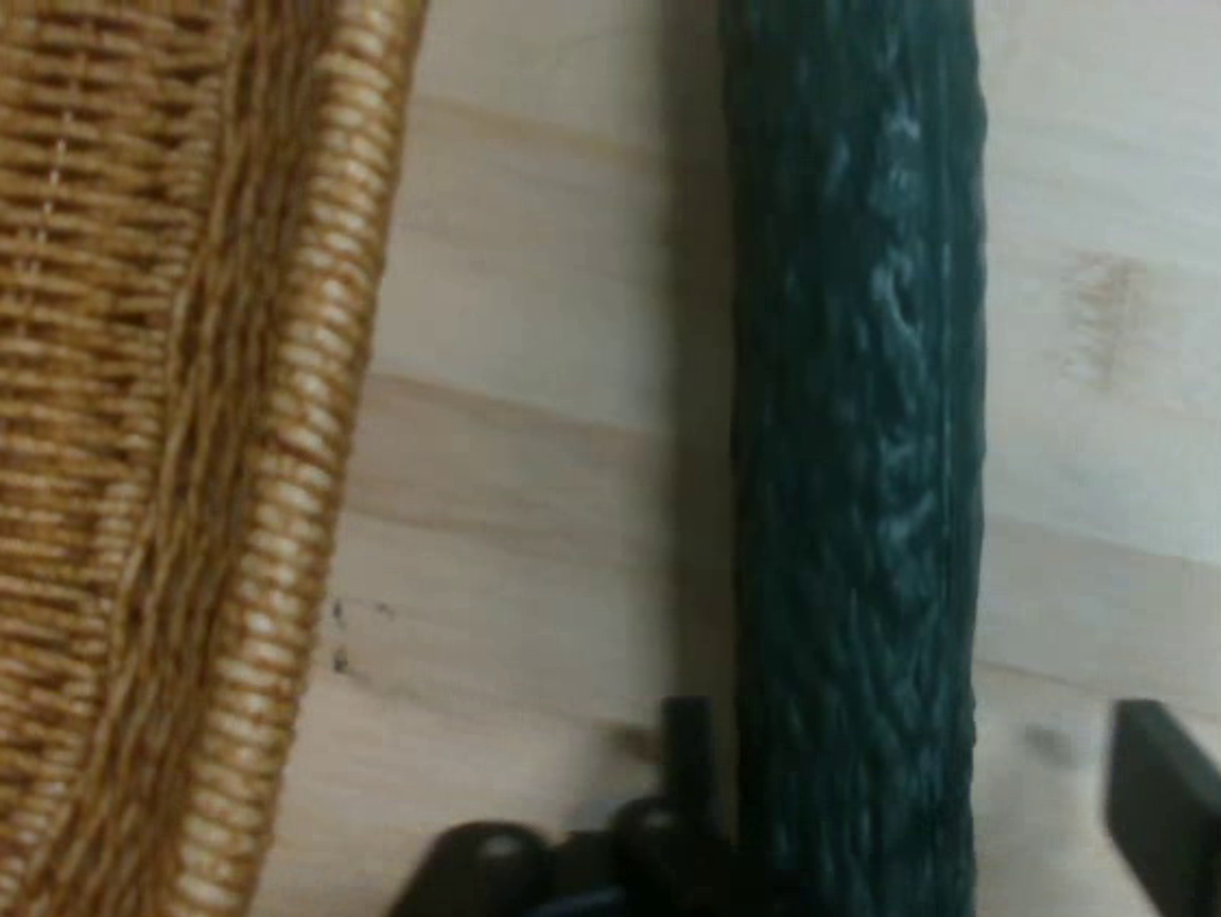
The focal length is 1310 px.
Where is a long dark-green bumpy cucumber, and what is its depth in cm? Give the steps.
Pixel: (854, 435)
Endpoints: (735, 482), (980, 476)
Size in pixels = sqrt((980 - 735)**2 + (482 - 476)**2) = 245 px
Real size ~ 3.6 cm
Distance from the camera = focal length * real size / size in pixels = 1310 * 3.6 / 245 = 19.2 cm
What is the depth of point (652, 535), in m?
0.221
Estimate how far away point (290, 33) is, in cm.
22.1
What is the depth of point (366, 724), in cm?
21.6
